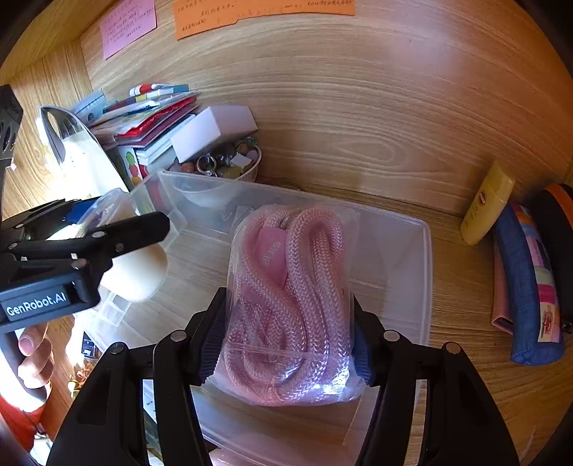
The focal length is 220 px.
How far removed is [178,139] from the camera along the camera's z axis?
204 millimetres

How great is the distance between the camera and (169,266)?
8.36 inches

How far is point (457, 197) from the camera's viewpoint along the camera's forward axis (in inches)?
8.26

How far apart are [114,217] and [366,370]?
0.486ft

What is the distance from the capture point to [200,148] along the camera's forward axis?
20.2cm

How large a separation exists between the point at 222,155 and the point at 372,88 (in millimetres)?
173

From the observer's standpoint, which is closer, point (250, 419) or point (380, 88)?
point (250, 419)

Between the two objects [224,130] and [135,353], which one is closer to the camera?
[135,353]

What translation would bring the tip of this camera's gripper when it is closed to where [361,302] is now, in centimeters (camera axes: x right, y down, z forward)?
(6.5, 1.8, 4.5)

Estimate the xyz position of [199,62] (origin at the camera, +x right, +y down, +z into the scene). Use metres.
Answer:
(-0.101, -0.213, 0.191)

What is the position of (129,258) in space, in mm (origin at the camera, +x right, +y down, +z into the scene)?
(-91, 12, 108)

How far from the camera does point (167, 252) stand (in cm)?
22.5

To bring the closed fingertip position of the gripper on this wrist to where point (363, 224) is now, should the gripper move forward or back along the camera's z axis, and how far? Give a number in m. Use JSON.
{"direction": "forward", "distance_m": 0.021}

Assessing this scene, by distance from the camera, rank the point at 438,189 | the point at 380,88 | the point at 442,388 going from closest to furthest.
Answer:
1. the point at 442,388
2. the point at 380,88
3. the point at 438,189

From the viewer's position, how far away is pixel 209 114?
0.576 ft

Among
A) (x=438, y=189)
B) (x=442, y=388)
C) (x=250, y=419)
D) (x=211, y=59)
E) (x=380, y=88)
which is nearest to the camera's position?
(x=442, y=388)

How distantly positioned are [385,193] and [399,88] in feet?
0.430

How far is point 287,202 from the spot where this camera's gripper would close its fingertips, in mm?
72

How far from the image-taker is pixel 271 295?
0.098 m

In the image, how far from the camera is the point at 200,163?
21.3 cm

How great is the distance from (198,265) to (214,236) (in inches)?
1.54

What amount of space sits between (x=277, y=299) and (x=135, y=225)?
84 mm

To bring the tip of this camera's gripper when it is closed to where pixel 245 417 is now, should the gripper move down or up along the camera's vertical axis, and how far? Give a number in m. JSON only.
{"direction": "down", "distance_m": 0.094}

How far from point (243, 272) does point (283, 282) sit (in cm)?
2.1

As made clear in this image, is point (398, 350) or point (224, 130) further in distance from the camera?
point (224, 130)

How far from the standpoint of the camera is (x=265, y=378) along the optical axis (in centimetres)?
8.0

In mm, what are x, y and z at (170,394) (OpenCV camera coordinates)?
(-32, 45, 46)
